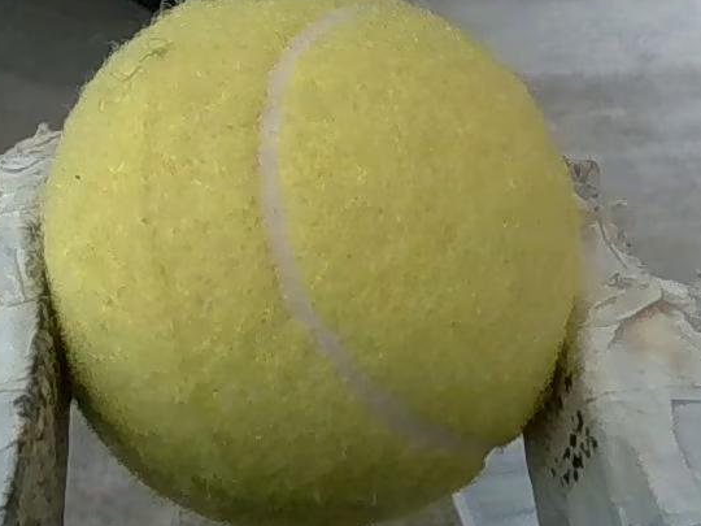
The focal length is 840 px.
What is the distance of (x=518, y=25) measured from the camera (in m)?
1.166

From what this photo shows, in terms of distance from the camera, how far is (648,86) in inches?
43.64

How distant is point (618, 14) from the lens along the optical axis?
3.926 feet

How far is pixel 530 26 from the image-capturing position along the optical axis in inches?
45.96

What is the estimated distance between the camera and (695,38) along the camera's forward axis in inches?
46.27
